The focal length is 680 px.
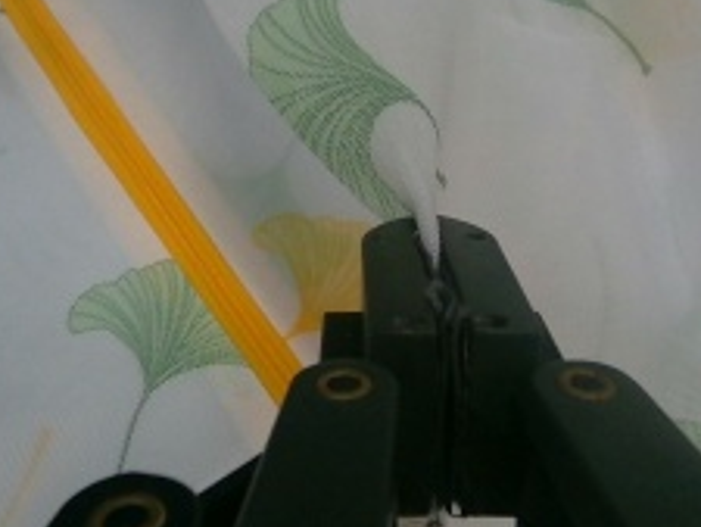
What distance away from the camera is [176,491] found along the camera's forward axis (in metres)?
0.06

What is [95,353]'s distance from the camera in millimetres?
166

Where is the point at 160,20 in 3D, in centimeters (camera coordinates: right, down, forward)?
(-5.8, -7.5, 20.6)

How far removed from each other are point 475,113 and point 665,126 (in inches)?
2.07

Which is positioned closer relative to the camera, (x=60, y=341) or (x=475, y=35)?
(x=60, y=341)

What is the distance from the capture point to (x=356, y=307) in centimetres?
16.5

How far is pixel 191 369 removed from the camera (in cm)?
16.2

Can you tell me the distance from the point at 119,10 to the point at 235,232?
8.8cm

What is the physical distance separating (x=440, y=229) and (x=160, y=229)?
0.09 meters

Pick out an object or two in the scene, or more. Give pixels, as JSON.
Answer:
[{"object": "cloth", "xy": [409, 169]}]

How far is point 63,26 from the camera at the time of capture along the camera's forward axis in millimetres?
206

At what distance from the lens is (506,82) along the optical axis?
0.614ft

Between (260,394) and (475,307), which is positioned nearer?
(475,307)

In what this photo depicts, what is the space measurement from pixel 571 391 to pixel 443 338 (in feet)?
0.06

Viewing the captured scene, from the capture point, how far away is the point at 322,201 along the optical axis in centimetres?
17.7

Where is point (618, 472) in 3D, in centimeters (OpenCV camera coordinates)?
(2.4, 1.9, 6.0)

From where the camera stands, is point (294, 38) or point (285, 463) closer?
point (285, 463)

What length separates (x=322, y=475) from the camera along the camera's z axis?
61mm
